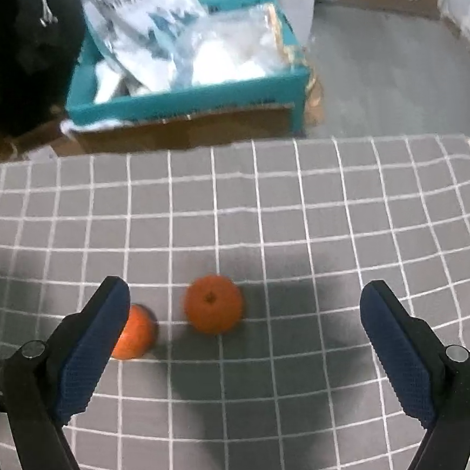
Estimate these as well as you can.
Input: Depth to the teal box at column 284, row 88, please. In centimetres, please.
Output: 44.2
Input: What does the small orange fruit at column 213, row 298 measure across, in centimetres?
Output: 4.2
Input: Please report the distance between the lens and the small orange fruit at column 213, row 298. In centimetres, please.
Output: 22.5
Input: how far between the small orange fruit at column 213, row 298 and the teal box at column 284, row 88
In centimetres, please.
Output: 31.8
